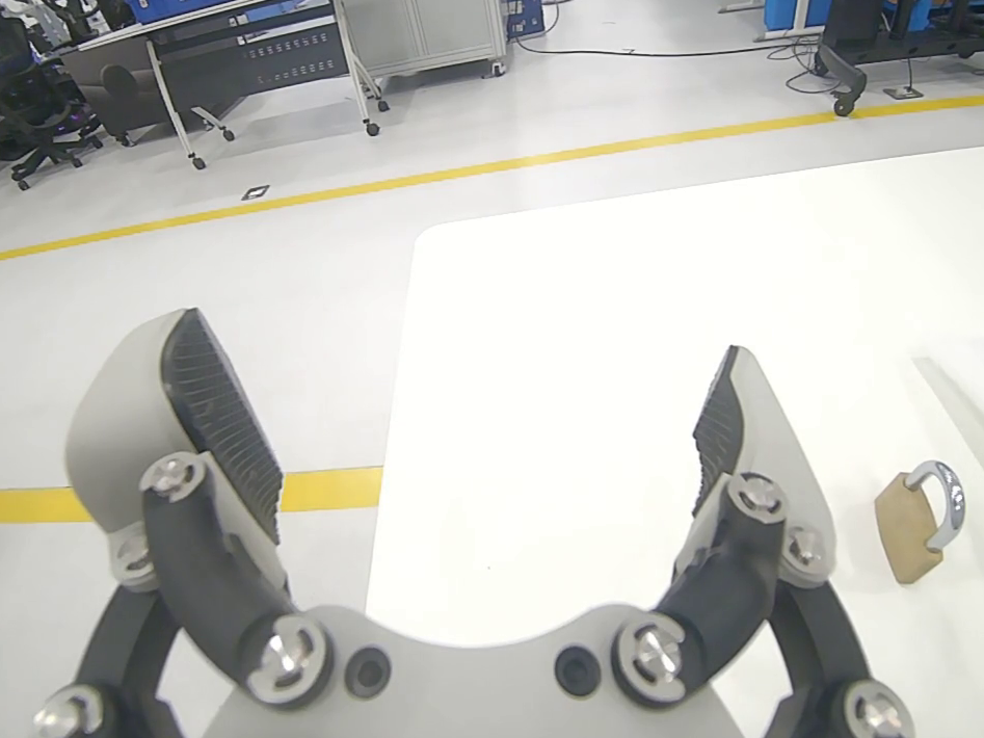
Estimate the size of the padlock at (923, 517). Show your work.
True span: about 4.2 cm
Edge pixels: (908, 472), (938, 563)
Span in pixels = sqrt((938 - 908)^2 + (563 - 472)^2) = 96 px
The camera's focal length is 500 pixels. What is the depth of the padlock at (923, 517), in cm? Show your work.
Distance from the camera = focal length * true span / span in pixels = 500 * 4.2 / 96 = 21.9 cm
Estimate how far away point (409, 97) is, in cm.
292.4
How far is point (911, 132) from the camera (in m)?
1.76
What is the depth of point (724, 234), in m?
0.44
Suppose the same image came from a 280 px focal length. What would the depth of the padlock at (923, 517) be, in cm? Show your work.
Distance from the camera = focal length * true span / span in pixels = 280 * 4.2 / 96 = 12.2 cm
